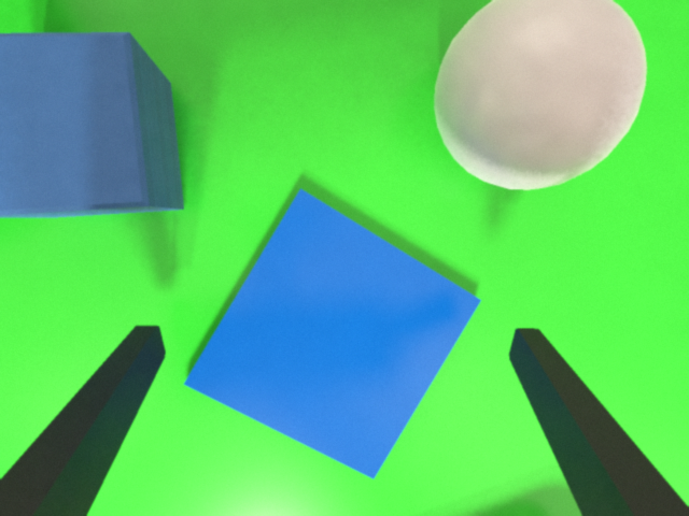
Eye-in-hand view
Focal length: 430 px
> Depth of the ball at 539,89 from the viewer in cm? Roughly is fine.
10 centimeters.
> Depth of the surface at 185,282 from the viewer in cm? Roughly is fine.
15 centimeters.
> Find the distance between the surface at 544,376 and the block at 84,127. Use cm. Roughly is fine.
13 centimeters.
> From the camera, how far is the tile at 333,337 in cm? Roughly is fine.
15 centimeters.
> Tell me how far into the scene the block at 84,127 sits, measured from the camera. Use cm. Roughly is fine.
10 centimeters.
> Along the viewing direction, how far away is the surface at 206,130 in cm? Roughly is fine.
14 centimeters.
> closer to camera: the surface at 659,220 or the surface at 183,139?
The surface at 183,139.
> From this vantage point, how far off is the surface at 520,318 in cm? Roughly is fine.
17 centimeters.
